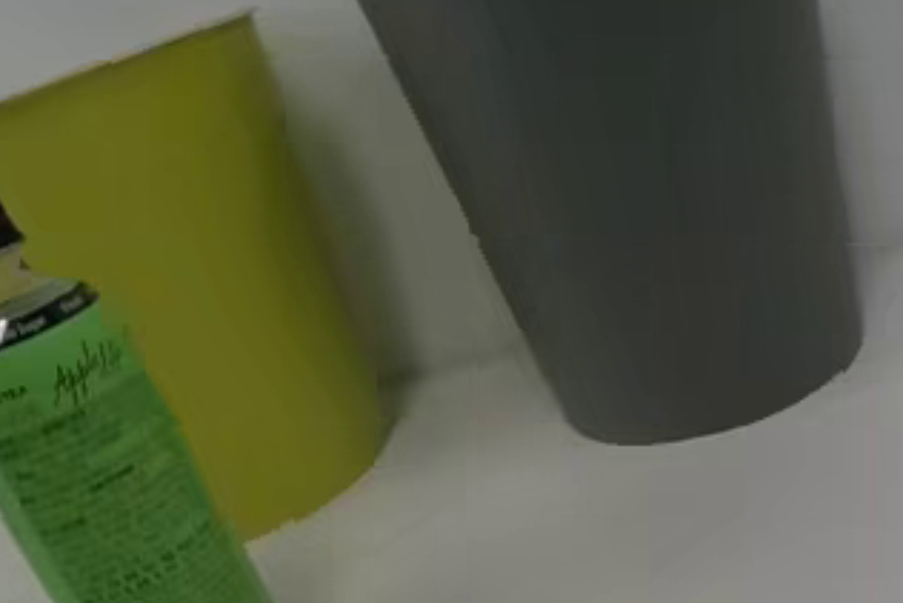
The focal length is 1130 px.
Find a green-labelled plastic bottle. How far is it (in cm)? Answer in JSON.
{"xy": [55, 410], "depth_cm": 34.4}
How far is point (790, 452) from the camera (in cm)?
47.1
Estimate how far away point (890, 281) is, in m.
0.61
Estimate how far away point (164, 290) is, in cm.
50.5
